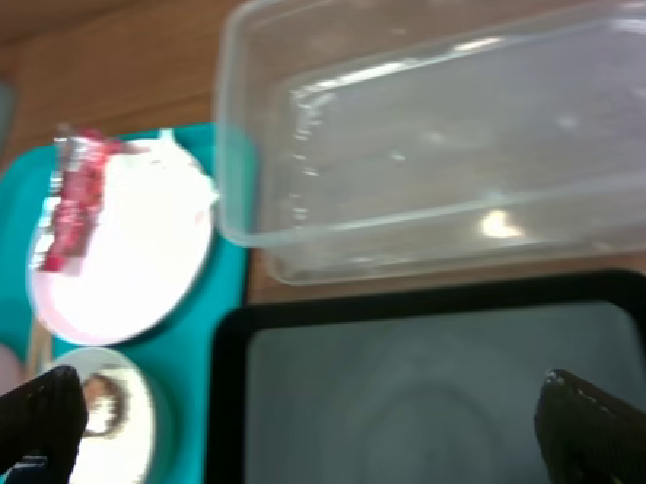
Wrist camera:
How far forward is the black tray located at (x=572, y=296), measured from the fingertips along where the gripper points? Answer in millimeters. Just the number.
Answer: 170
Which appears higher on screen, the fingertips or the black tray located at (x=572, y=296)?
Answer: the black tray located at (x=572, y=296)
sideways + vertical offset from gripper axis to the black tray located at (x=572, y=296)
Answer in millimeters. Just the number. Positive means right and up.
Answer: (159, -90)
